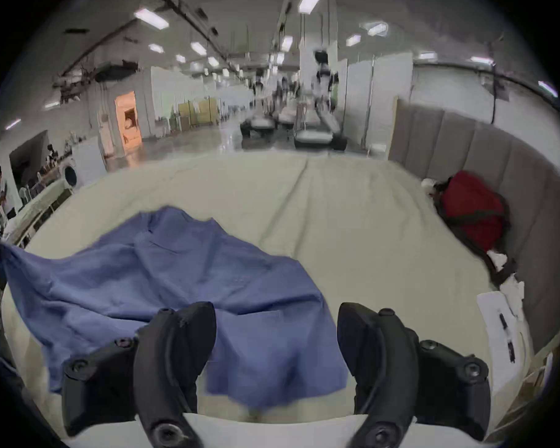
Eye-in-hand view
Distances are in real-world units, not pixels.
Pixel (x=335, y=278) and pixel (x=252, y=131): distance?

359.5 cm

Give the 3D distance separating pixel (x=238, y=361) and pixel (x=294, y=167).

56.9 cm

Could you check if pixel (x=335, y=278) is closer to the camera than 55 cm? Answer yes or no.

yes

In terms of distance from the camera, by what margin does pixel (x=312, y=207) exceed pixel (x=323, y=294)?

17.1 cm

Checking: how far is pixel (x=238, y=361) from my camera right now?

13.6 cm

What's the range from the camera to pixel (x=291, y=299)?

19.6 cm

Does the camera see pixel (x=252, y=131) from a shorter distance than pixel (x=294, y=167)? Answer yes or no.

no

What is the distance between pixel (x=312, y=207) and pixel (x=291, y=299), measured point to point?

23.4 cm

